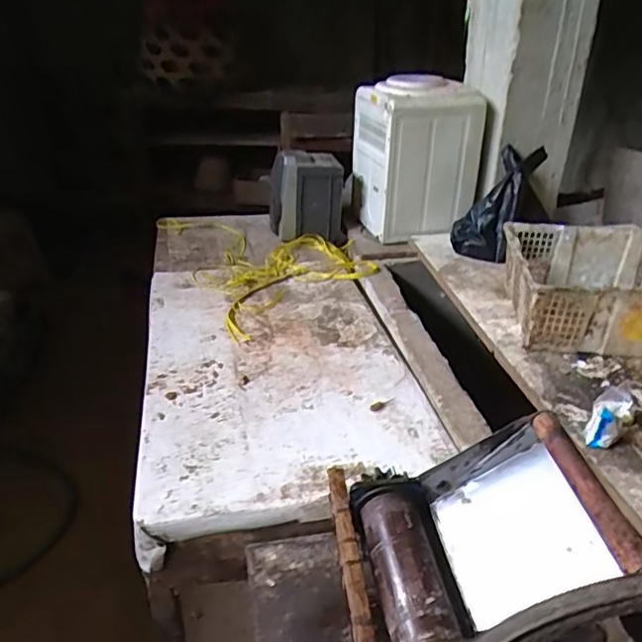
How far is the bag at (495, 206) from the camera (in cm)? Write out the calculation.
Edge pixels: (542, 146), (468, 257)
Actual size ≈ 37.6 cm
Size in pixels = √((542 - 468)² + (257 - 146)²) = 133 px
Focal length ≈ 560 px
Depth = focal length × actual size / size in pixels = 560 × 37.6 / 133 = 158.3 cm
